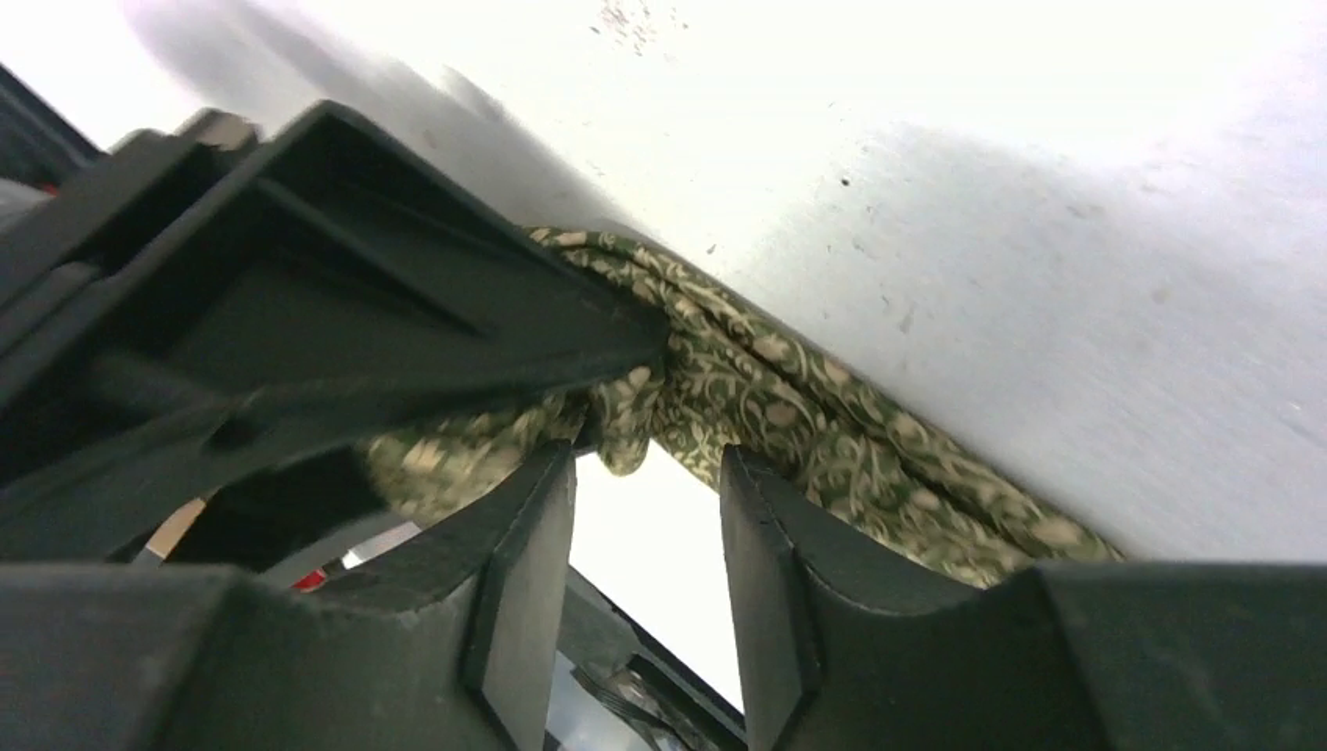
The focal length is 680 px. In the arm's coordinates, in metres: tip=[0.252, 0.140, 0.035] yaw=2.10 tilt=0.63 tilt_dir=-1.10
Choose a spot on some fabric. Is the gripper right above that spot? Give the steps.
Fabric: at (748, 390)
Spot straight below the gripper: (686, 411)
Offset right in the picture ≈ 0.014 m
Offset up in the picture ≈ 0.016 m
Picture right, in the arm's axes = (cos(yaw), sin(yaw)) = (cos(2.10), sin(2.10)) = (-0.505, 0.863)
Picture up, in the arm's axes = (-sin(yaw), cos(yaw)) = (-0.863, -0.505)
Move = offset right × picture right + offset up × picture up = 0.014 × (-0.505, 0.863) + 0.016 × (-0.863, -0.505) = (-0.021, 0.004) m
New position = tip + move = (0.252, 0.140) + (-0.021, 0.004) = (0.231, 0.144) m
Length of the move = √((-0.021)² + 0.004²) = 0.021 m
Lined up (within 0.02 m)? 0.021 ≥ 0.02, so no
